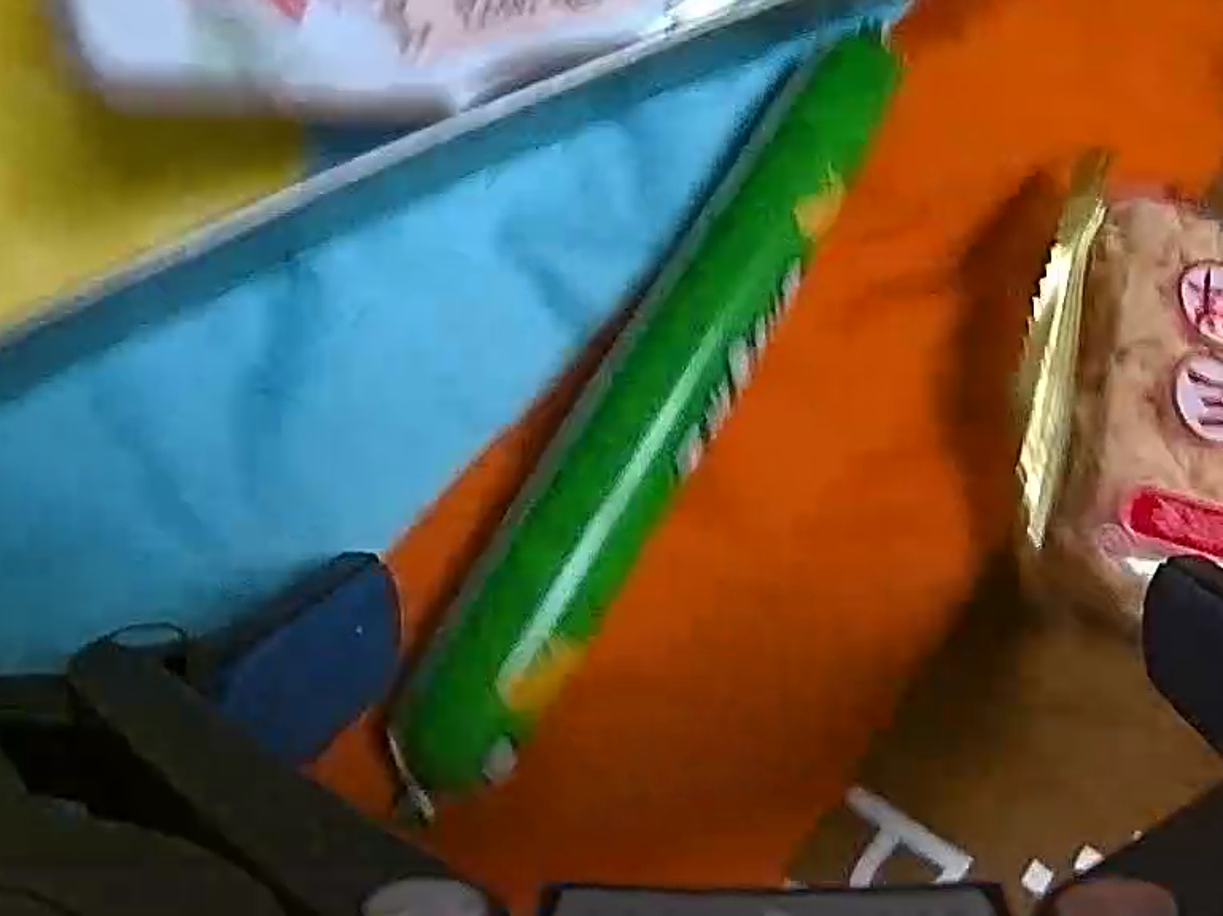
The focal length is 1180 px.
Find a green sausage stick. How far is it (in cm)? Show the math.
Location: (648, 387)
Opposite edges: (587, 385), (700, 456)
Size in the image = sqrt((700 - 587)**2 + (456 - 385)**2) = 133 px
True size ~ 1.9 cm
Depth = focal length * true size / size in the image = 1180 * 1.9 / 133 = 16.9 cm
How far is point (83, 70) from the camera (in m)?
0.107
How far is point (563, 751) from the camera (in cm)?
14.8
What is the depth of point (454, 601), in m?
0.153
